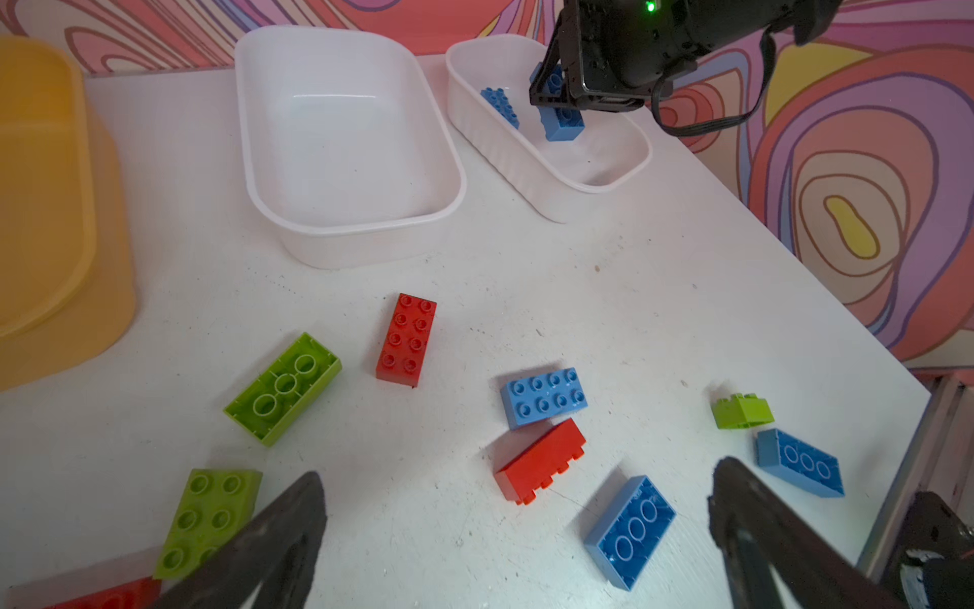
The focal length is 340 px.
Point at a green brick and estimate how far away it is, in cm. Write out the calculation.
Pixel: (279, 396)
Edges: (266, 370), (305, 409)
Span in pixels = √((305 − 266)² + (409 − 370)²) = 55 px
Actual span ≈ 3.6 cm
Distance = focal length × actual span / span in pixels = 340 × 3.6 / 55 = 22.3 cm
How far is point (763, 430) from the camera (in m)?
0.32
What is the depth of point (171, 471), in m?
0.21
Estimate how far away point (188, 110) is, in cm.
33.7
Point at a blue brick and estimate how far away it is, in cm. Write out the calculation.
Pixel: (546, 396)
Edges: (504, 407), (580, 385)
Span in pixels = √((580 − 504)² + (407 − 385)²) = 79 px
Actual span ≈ 6.7 cm
Distance = focal length × actual span / span in pixels = 340 × 6.7 / 79 = 28.8 cm
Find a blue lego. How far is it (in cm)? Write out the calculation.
Pixel: (627, 534)
Edges: (603, 573), (654, 486)
Span in pixels = √((654 − 603)² + (573 − 486)²) = 101 px
Actual span ≈ 6.9 cm
Distance = focal length × actual span / span in pixels = 340 × 6.9 / 101 = 23.2 cm
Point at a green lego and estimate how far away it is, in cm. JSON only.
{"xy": [738, 413], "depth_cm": 30.1}
